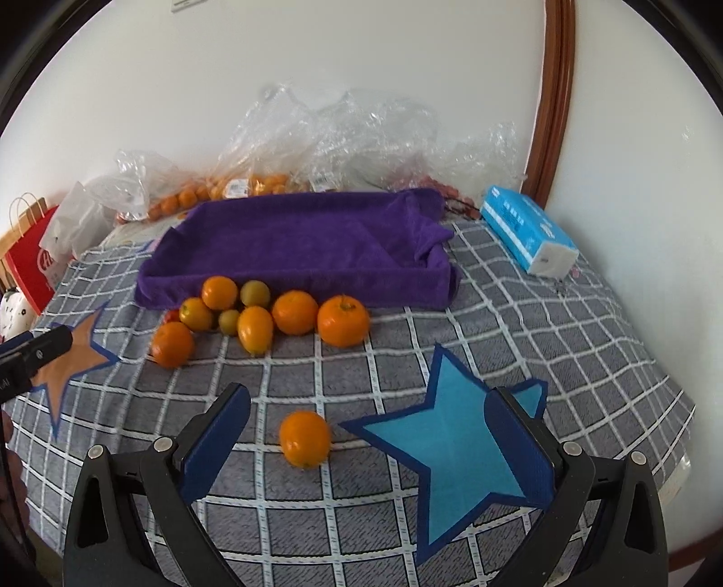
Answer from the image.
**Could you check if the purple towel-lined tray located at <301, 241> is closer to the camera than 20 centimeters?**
Nope

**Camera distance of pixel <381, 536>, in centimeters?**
12.5 centimeters

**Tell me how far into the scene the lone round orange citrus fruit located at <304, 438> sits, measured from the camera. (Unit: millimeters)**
144 millimeters

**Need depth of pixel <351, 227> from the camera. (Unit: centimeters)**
36.5 centimeters

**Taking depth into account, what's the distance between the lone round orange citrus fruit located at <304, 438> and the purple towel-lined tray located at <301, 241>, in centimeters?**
25.9 centimeters

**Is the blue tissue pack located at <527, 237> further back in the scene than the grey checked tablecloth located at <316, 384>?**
Yep

